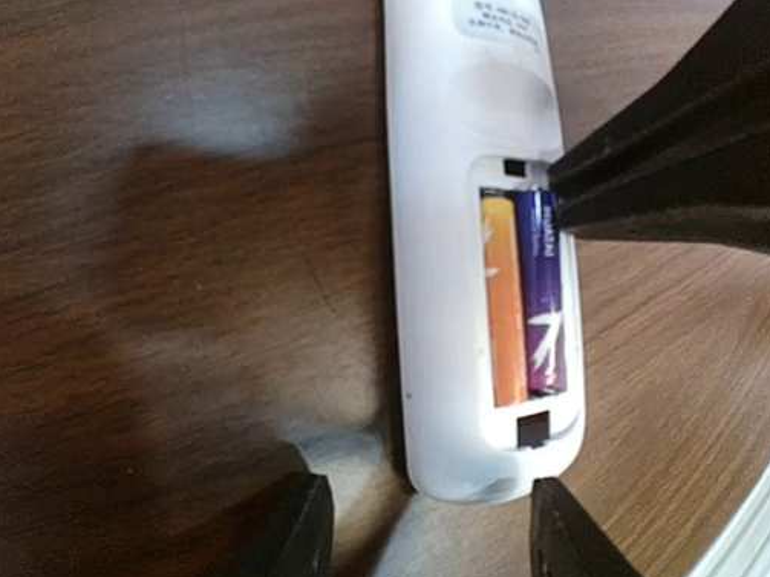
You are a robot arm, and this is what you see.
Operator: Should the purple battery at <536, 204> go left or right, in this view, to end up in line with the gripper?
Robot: Left.
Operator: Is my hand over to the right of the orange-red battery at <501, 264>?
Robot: No.
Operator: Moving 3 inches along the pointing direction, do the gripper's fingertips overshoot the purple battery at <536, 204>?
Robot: Yes.
